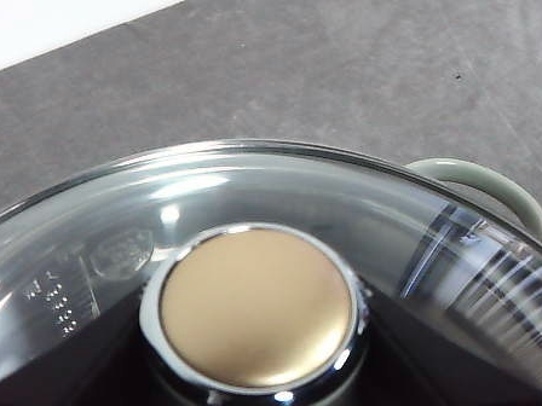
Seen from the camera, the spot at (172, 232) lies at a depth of 0.176 m.
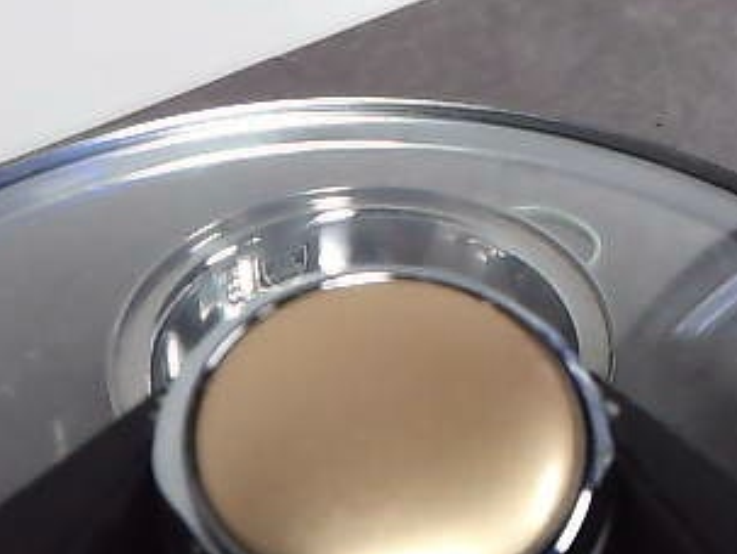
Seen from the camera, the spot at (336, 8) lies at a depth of 0.995 m.
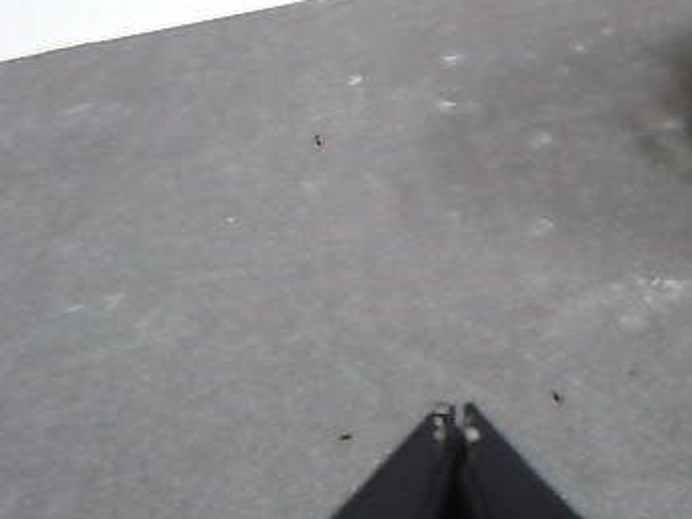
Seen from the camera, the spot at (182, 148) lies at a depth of 0.546 m.
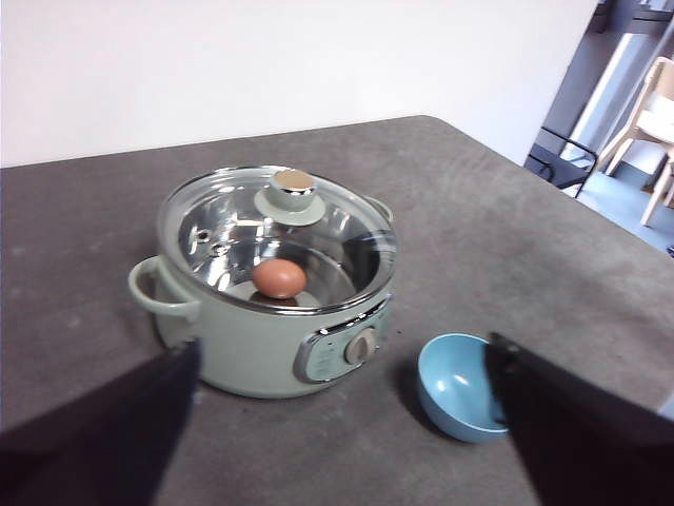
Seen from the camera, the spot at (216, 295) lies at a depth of 0.402 m.
